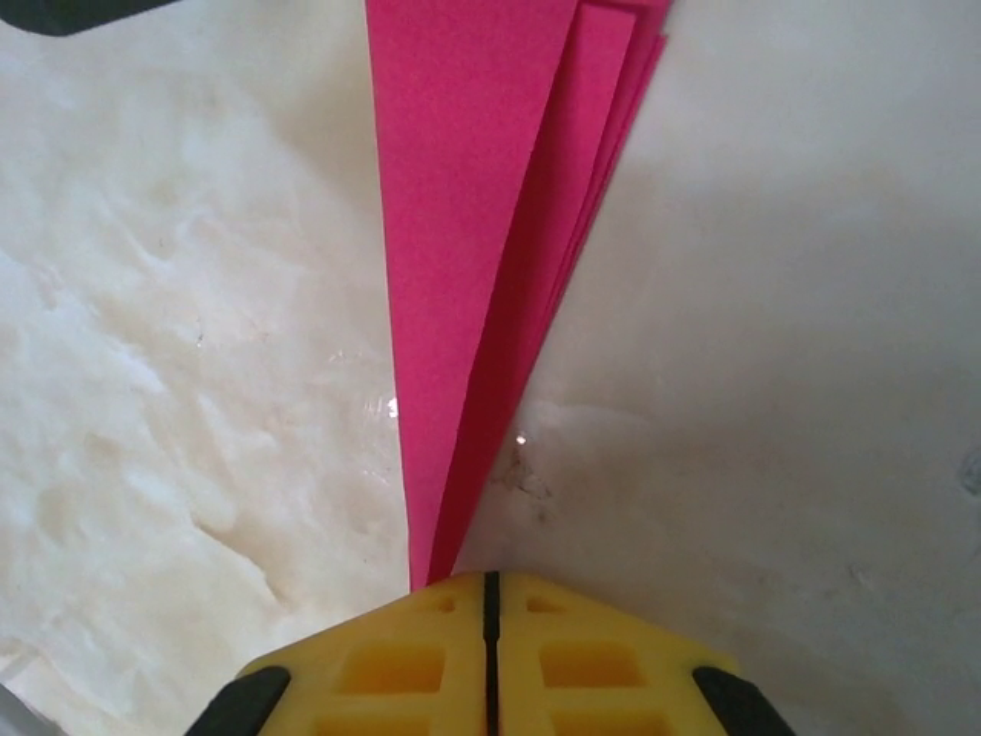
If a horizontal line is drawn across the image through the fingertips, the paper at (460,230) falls above it.
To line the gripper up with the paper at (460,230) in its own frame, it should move 0.2 in left and 2.1 in up.
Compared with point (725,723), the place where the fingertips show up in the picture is higher.
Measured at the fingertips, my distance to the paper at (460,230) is 2.2 in.
